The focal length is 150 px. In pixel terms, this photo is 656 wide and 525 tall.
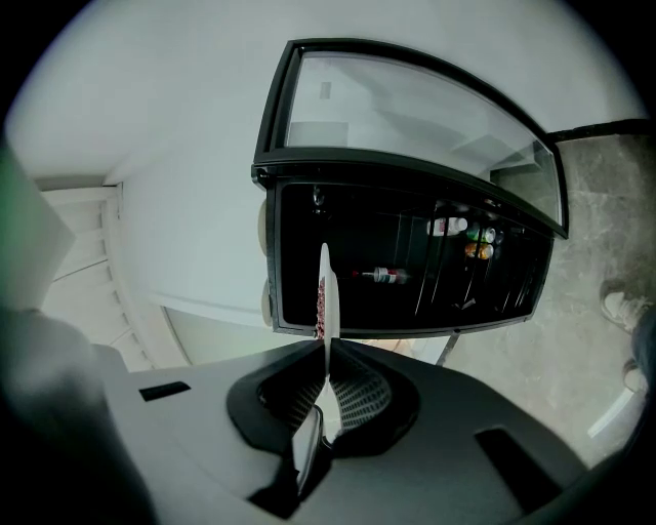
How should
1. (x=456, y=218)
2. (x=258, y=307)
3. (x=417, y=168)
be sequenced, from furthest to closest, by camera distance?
(x=258, y=307) > (x=456, y=218) > (x=417, y=168)

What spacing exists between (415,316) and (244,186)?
2.664 ft

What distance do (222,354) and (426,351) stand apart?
163.2cm

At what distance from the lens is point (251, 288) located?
2.436 feet

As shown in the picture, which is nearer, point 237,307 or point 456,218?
point 456,218

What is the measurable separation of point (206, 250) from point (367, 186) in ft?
2.727

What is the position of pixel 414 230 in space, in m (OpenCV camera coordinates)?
(0.347, -0.136, 0.576)

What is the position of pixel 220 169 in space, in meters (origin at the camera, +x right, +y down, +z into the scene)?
(-0.497, -0.433, 0.563)

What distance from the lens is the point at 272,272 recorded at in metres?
0.322

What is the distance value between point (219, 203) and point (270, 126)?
0.584m

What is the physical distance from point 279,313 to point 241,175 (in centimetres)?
61.4

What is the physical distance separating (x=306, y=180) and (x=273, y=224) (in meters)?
0.108

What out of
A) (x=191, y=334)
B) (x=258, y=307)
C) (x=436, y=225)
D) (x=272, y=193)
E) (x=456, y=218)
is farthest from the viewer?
(x=191, y=334)

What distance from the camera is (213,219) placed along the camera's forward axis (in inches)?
25.15

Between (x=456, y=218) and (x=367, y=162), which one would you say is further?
(x=456, y=218)

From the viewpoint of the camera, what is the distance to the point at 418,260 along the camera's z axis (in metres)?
0.606

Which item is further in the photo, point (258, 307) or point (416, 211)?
point (258, 307)

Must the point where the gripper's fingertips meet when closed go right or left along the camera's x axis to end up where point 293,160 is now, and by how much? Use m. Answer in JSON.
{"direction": "left", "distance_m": 0.048}

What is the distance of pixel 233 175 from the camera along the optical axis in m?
0.575

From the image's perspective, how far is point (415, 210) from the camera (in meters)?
0.534

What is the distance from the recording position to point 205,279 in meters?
0.741

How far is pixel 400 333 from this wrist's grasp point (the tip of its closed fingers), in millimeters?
331

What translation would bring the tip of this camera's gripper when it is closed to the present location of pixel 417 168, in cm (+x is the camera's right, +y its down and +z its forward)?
(14.9, -20.6, 10.0)

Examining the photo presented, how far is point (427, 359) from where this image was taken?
850mm

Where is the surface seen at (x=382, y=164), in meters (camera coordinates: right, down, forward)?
(0.083, -0.153, 0.209)

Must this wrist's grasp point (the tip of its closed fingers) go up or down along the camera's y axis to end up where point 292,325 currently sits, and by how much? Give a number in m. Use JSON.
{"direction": "down", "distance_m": 0.097}

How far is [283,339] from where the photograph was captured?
3.242 feet
